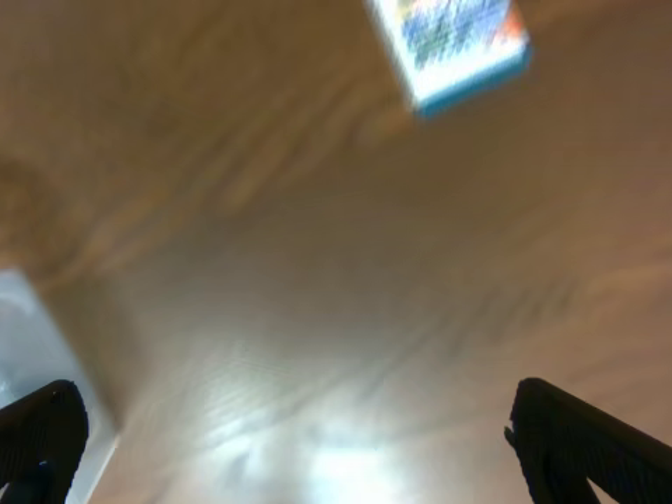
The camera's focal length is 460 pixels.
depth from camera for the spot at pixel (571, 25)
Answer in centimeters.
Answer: 32.5 centimeters
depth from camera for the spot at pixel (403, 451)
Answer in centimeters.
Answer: 36.9 centimeters
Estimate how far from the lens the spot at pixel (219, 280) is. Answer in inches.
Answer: 13.2 inches
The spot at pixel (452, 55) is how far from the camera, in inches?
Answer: 11.8 inches
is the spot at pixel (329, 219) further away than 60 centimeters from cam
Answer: no
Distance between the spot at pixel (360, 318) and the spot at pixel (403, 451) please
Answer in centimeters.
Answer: 11.6 centimeters
